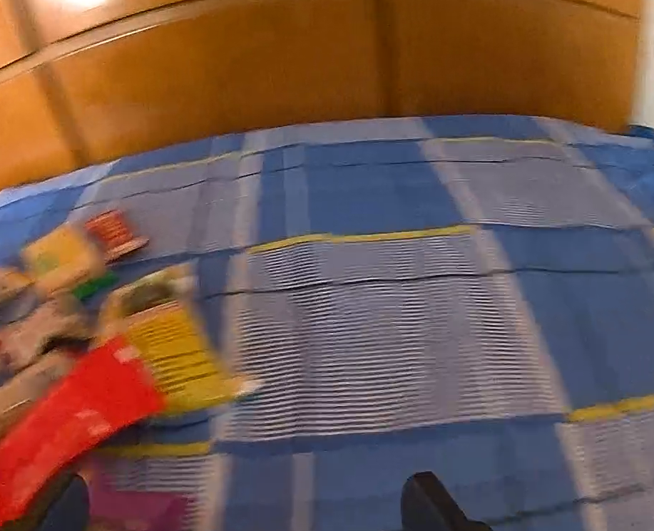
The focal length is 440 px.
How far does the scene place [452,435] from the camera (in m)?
0.181

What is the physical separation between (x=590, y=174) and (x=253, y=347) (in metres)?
0.365

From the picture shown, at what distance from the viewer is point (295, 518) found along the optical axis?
6.01 inches

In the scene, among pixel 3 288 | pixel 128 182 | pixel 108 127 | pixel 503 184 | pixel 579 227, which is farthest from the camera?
pixel 108 127

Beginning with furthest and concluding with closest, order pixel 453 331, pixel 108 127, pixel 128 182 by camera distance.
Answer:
pixel 108 127 → pixel 128 182 → pixel 453 331

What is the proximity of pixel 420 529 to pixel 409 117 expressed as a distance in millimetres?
460

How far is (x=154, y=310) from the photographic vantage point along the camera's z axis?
0.221 metres

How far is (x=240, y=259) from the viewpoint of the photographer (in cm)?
29.3

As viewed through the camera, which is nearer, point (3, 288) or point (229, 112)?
point (3, 288)

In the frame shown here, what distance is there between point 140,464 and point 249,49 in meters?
0.429

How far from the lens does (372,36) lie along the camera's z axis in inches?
17.58

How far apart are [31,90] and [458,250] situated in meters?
0.499

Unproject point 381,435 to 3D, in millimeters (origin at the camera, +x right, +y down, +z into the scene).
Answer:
(26, 74, 183)

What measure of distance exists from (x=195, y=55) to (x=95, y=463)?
426 millimetres

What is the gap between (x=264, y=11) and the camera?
1.368 ft

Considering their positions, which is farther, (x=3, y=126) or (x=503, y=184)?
(x=3, y=126)

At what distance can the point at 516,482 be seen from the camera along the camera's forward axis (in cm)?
16.0

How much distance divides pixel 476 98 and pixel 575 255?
29.1cm

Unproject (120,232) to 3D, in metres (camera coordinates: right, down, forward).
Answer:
(-0.158, -0.031, 0.314)

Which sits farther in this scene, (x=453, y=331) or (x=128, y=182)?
(x=128, y=182)

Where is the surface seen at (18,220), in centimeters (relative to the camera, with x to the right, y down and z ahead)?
(-31.9, -6.3, 38.0)

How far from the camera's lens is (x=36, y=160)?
472 mm

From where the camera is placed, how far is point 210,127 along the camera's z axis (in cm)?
49.0
